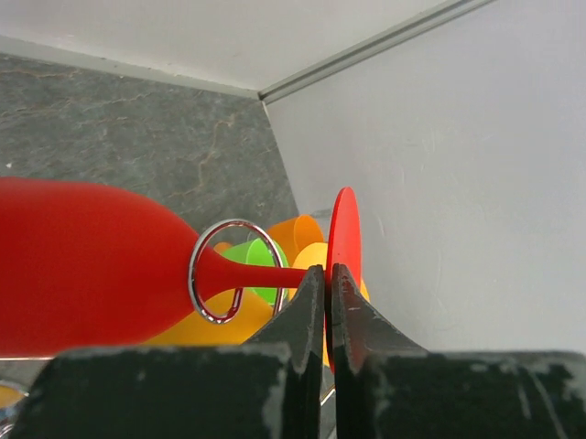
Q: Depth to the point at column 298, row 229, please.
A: Approximately 60.5 cm.
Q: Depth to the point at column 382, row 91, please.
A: Approximately 80.7 cm.
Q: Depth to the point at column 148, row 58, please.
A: Approximately 63.0 cm.
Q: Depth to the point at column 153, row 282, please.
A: Approximately 14.3 cm.
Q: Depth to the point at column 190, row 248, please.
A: Approximately 15.5 cm.
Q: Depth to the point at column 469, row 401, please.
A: Approximately 2.9 cm.
